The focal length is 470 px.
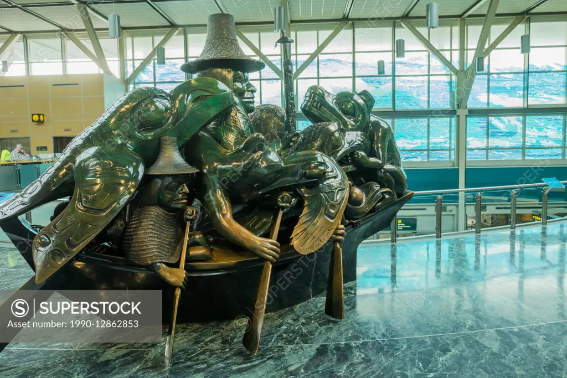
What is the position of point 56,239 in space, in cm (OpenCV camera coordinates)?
(-112, 25, 230)

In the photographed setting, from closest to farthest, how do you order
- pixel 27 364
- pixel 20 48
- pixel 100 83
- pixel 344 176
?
pixel 27 364
pixel 344 176
pixel 100 83
pixel 20 48

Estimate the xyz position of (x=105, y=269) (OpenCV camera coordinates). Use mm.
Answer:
(-1017, 462, 2666)

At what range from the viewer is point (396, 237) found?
5.79 meters

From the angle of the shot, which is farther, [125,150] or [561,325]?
[561,325]

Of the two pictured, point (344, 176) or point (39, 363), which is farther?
point (344, 176)

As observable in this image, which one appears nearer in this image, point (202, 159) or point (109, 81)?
point (202, 159)

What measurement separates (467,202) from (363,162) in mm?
6147

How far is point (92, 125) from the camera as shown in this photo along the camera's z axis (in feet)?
8.78

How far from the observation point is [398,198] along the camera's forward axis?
398cm

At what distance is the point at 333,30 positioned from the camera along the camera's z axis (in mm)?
17078

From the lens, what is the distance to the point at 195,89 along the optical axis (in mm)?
2773

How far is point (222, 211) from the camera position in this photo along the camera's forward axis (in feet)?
8.73

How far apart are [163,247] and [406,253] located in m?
3.37

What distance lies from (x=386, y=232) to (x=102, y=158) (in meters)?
4.97

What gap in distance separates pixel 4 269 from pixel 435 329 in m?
3.99

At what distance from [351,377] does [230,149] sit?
150 centimetres

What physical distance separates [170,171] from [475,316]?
2.35 meters

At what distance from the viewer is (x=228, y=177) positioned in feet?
9.00

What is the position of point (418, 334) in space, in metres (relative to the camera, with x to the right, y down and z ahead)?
(0.87, 0.93, 3.00)

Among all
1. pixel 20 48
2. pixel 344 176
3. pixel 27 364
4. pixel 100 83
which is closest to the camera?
pixel 27 364

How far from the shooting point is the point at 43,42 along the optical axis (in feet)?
58.5

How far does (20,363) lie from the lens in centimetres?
253
